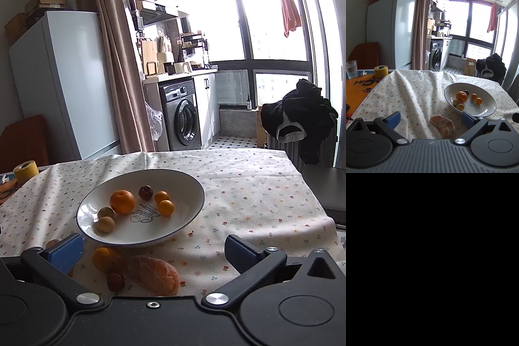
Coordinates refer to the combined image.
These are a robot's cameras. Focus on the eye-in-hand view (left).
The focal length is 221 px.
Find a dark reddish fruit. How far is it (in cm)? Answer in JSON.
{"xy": [146, 192], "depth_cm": 39.7}
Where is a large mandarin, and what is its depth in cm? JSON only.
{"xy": [122, 201], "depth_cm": 36.3}
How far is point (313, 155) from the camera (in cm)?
97.6
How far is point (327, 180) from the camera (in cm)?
84.8
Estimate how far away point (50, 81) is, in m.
0.997
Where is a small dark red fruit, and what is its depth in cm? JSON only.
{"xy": [115, 281], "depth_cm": 24.1}
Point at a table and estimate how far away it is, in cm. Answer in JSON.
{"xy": [250, 191], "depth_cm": 37.7}
